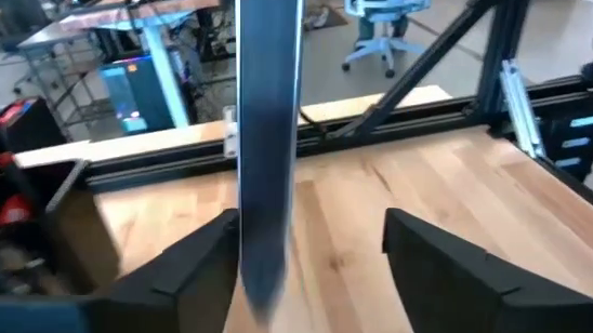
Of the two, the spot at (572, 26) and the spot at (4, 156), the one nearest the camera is the spot at (4, 156).
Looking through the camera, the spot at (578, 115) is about 60.9 centimetres away.
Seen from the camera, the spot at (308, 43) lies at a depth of 351.6 centimetres.
